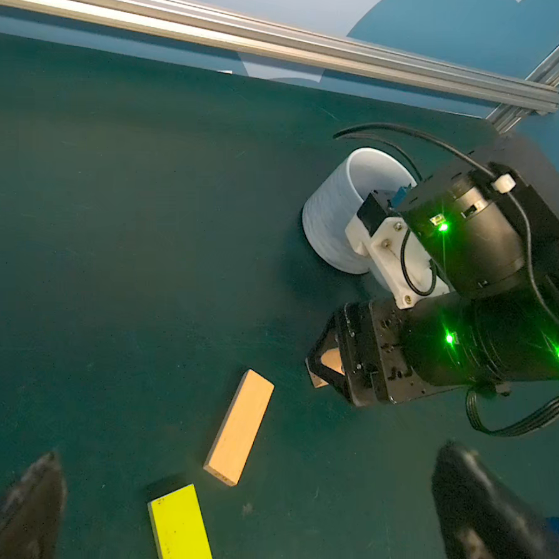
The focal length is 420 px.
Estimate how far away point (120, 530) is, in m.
0.266
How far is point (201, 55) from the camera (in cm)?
52.4
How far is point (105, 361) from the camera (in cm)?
31.4
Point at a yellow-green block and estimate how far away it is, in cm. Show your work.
Position in the image: (178, 525)
Edge pixels: (154, 534), (203, 522)
Size in the image = √((203 − 154)² + (534 − 522)²) = 50 px
True size ≈ 3.0 cm
Depth = focal length × true size / size in the image = 420 × 3.0 / 50 = 25.2 cm
